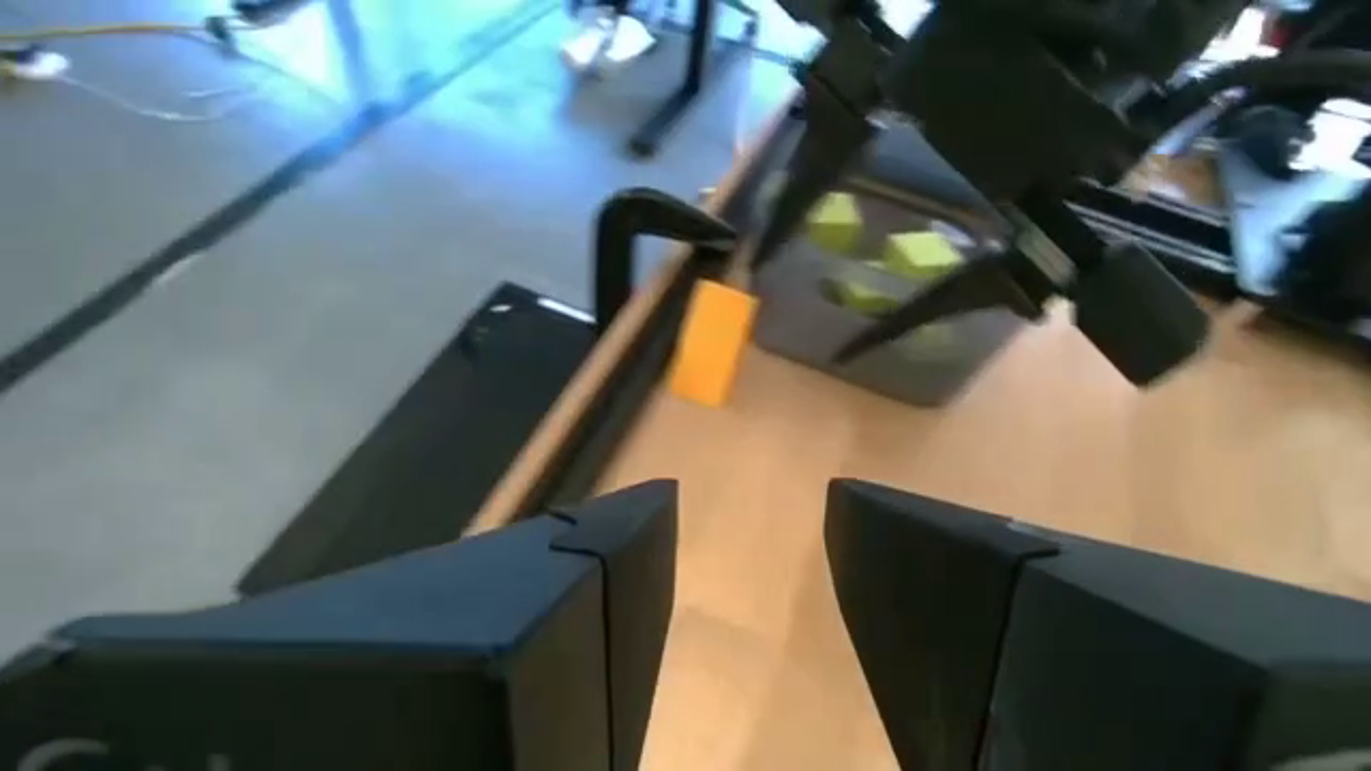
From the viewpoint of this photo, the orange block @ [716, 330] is 36 cm away.
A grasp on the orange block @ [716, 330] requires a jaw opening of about 3 cm.
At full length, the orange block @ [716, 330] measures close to 6 cm.
